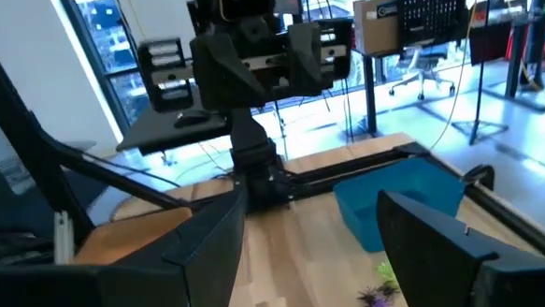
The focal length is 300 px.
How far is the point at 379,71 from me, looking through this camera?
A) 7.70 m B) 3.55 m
B

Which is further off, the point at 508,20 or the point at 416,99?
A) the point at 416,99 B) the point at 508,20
A

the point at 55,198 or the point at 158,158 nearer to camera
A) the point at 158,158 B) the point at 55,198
B

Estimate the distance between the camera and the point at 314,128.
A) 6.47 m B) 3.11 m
B

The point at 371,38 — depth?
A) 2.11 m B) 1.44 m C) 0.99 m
A

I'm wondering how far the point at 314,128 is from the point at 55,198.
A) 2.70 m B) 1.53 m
A

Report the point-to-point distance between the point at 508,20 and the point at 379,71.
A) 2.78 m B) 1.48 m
B

